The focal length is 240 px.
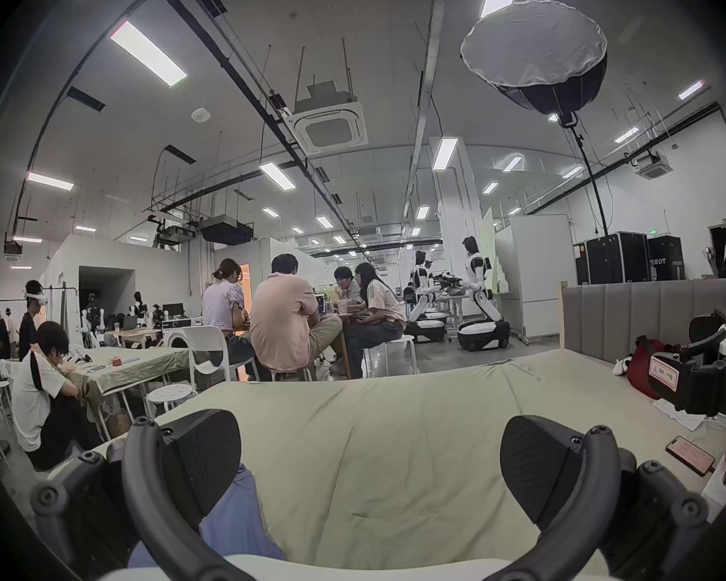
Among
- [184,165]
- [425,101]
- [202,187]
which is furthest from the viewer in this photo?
[202,187]

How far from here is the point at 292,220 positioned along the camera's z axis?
8.016 m

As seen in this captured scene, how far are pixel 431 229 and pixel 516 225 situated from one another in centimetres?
542.6

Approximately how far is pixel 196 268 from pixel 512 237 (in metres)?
8.127

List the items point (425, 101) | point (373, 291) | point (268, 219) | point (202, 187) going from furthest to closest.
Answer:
point (268, 219)
point (202, 187)
point (425, 101)
point (373, 291)

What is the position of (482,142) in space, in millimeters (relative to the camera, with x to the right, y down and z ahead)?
(3343, -4256, 5441)

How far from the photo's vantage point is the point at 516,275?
2902mm

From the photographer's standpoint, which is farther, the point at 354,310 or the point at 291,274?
the point at 354,310

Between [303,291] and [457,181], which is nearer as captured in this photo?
[303,291]

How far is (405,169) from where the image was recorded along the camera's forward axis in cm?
665.3

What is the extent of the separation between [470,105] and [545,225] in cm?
352.3

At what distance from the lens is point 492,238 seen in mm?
3499

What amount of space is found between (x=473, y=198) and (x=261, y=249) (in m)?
6.200

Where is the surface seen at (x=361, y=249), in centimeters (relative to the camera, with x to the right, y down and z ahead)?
(-6.9, -146.1, 836.5)

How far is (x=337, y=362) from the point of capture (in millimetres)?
2320

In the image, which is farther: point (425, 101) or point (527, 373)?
point (425, 101)

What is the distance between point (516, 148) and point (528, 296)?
18.713 feet

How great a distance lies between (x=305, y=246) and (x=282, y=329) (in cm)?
738.0

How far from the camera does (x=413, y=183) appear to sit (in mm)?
6475

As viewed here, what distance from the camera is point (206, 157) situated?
4.831 metres

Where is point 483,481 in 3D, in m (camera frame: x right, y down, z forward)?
(0.244, 0.390, 0.344)

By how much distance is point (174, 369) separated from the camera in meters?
1.583

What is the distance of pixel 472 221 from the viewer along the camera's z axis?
560.7 centimetres
